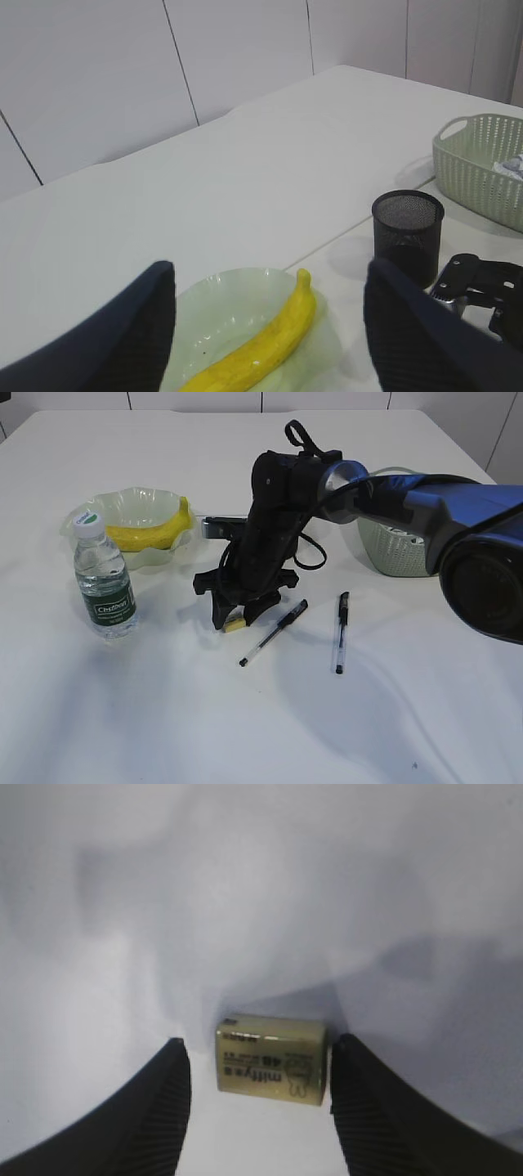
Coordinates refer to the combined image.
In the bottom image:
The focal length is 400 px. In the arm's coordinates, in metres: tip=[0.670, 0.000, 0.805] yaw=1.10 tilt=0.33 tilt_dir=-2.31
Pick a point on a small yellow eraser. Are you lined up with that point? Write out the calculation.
Small yellow eraser: at (271, 1062)
Going straight down, the gripper lands at: (258, 1047)
Offset right in the picture ~ 0.007 m
Offset up in the picture ~ 0.002 m
Picture right, in the arm's axes = (cos(yaw), sin(yaw)) = (cos(1.10), sin(1.10)) = (0.454, 0.891)
Picture up, in the arm's axes = (-sin(yaw), cos(yaw)) = (-0.891, 0.454)
Move = offset right * picture right + offset up * picture up = 0.007 * (0.454, 0.891) + 0.002 * (-0.891, 0.454) = (0.001, 0.007) m
Goal = tip + move = (0.670, 0.000) + (0.001, 0.007) = (0.671, 0.007) m
Distance to move = sqrt(0.001**2 + 0.007**2) = 0.007 m
Lined up (within 0.02 m)? 0.007 < 0.02, so yes
